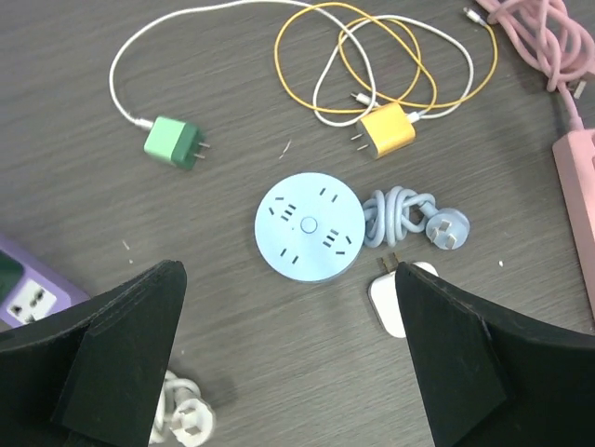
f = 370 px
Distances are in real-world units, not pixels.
### Tell me how far it is between point (441, 258) and point (111, 308).
31.9cm

### How far away from the viewer does point (429, 374) sit?
11.3cm

### How far does the camera sit from point (441, 258)?
35.1cm

### what depth is point (464, 256) at
35.1cm

### Give the depth of point (111, 308) relative to the camera.
9.2cm

### Is point (55, 351) further away from the camera than point (71, 88)? (yes/no)
no

### Range to point (279, 19)?
41.3cm

